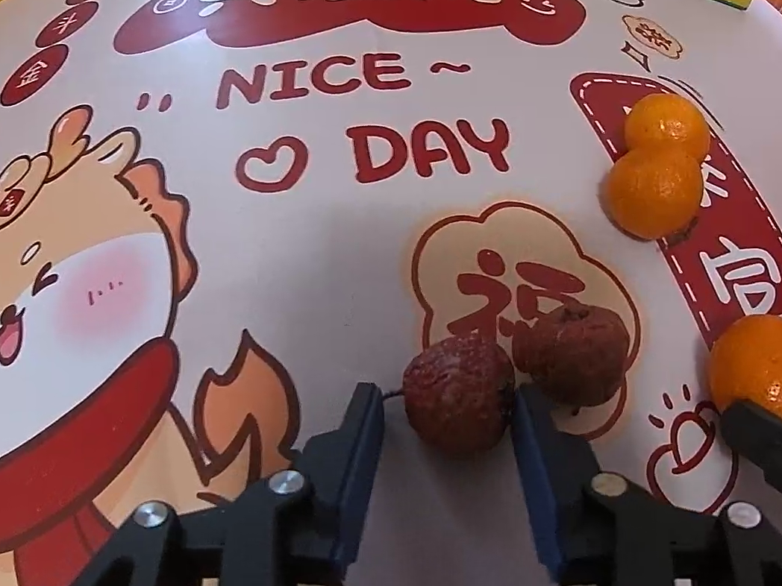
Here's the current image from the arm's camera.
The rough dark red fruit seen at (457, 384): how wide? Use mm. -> 28 millimeters.
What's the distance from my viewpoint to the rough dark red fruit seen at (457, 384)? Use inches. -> 4.2 inches.
